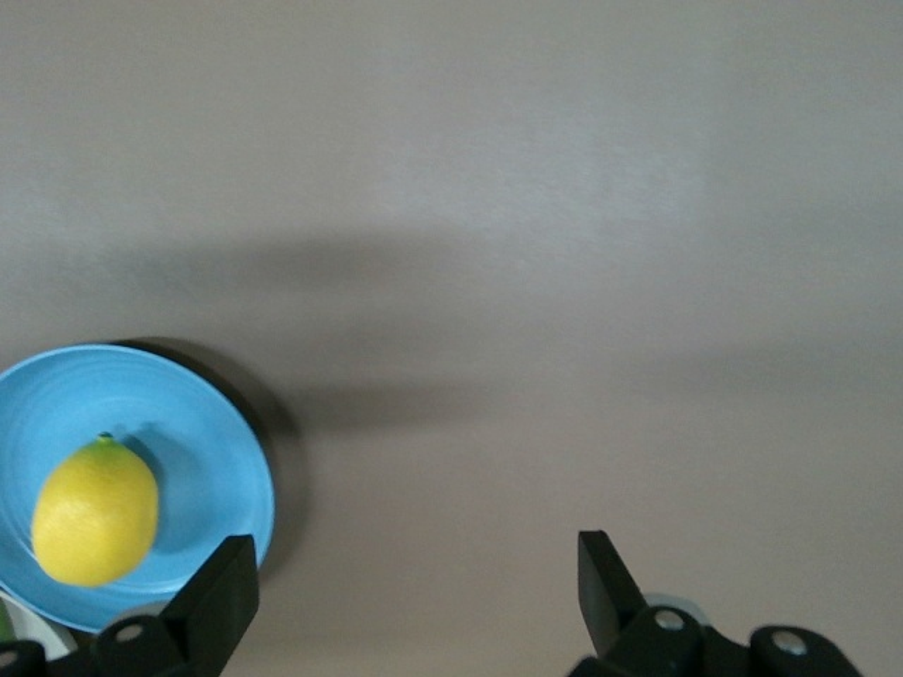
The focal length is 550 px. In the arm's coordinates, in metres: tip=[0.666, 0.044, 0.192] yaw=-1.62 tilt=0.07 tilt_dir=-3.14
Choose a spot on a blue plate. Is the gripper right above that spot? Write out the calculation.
Blue plate: pixel (64, 395)
Spot straight below the gripper: (434, 375)
Gap right in the picture ≈ -0.237 m
Gap up in the picture ≈ -0.008 m
Picture right, in the arm's axes = (cos(yaw), sin(yaw)) = (cos(-1.62), sin(-1.62)) = (-0.049, -0.999)
Picture up, in the arm's axes = (-sin(yaw), cos(yaw)) = (0.999, -0.049)
Move = gap right × picture right + gap up × picture up = -0.237 × (-0.049, -0.999) + (-0.008) × (0.999, -0.049) = (0.004, 0.237) m
New position = tip + move = (0.666, 0.044) + (0.004, 0.237) = (0.670, 0.281) m
Distance to move = √(0.004² + 0.237²) = 0.237 m
Lined up (within 0.02 m)? 0.237 ≥ 0.02, so no
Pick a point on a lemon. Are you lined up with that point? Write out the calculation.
Lemon: pixel (95, 511)
Spot straight below the gripper: (434, 375)
Gap right in the picture ≈ -0.192 m
Gap up in the picture ≈ -0.063 m
Picture right, in the arm's axes = (cos(yaw), sin(yaw)) = (cos(-1.62), sin(-1.62)) = (-0.049, -0.999)
Picture up, in the arm's axes = (-sin(yaw), cos(yaw)) = (0.999, -0.049)
Move = gap right × picture right + gap up × picture up = -0.192 × (-0.049, -0.999) + (-0.063) × (0.999, -0.049) = (-0.054, 0.195) m
New position = tip + move = (0.666, 0.044) + (-0.054, 0.195) = (0.612, 0.239) m
Distance to move = √((-0.054)² + 0.195²) = 0.202 m
Lined up (within 0.02 m)? 0.202 ≥ 0.02, so no
